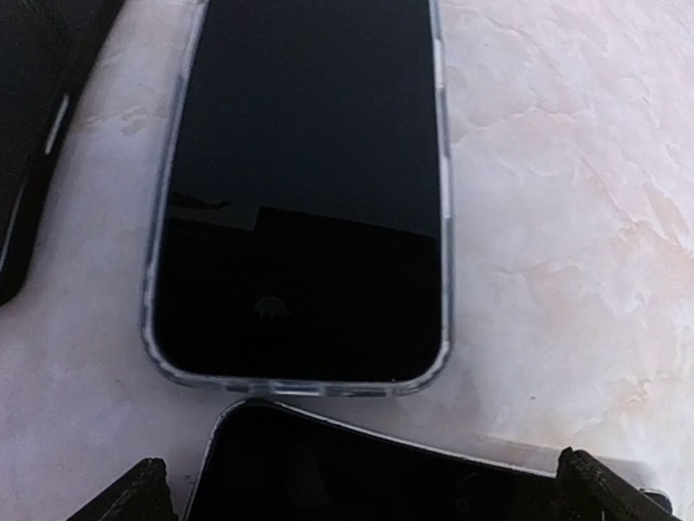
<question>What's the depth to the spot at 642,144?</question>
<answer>Approximately 0.152 m.</answer>
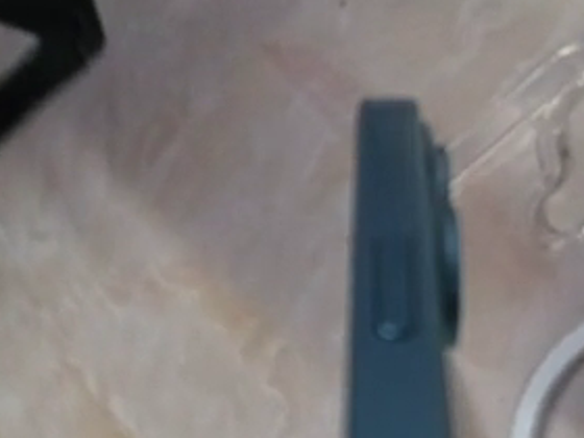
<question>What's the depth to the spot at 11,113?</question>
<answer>Approximately 0.253 m.</answer>
